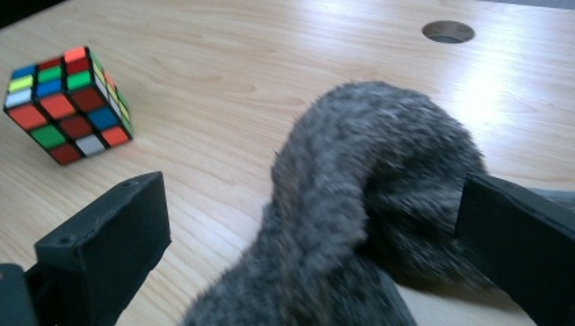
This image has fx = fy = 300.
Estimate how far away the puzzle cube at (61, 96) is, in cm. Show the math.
Physical size ≈ 7.3 cm
Edge pixels: (48, 60), (83, 156)
Size in pixels = √((83 − 48)² + (156 − 60)²) = 102 px
Distance = focal length × physical size ÷ size in pixels = 300 × 7.3 ÷ 102 = 21.5 cm
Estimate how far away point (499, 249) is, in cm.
7.3
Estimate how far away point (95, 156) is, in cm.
23.1
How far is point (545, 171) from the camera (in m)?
0.18
